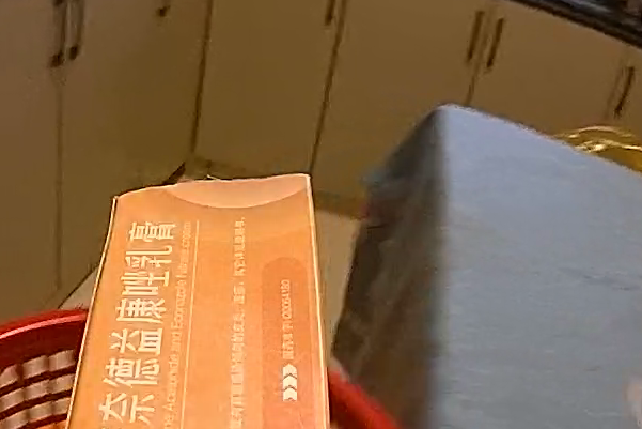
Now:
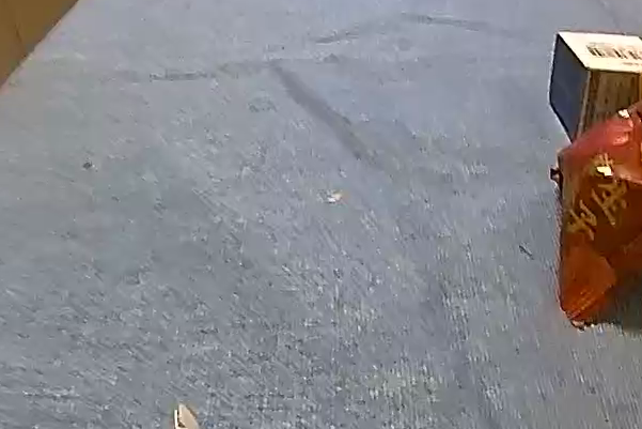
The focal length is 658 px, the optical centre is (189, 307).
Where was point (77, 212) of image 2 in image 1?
[586, 372]
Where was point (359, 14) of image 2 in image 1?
out of view
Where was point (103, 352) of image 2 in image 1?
out of view
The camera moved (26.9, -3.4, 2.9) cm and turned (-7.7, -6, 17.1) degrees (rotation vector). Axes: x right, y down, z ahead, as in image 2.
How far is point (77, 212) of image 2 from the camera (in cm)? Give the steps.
In image 1: (586, 372)
Lens distortion: too large to triangulate
Depth: about 23.7 cm
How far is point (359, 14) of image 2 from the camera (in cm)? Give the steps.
In image 1: out of view, so can't triangulate
Depth: about 32.5 cm
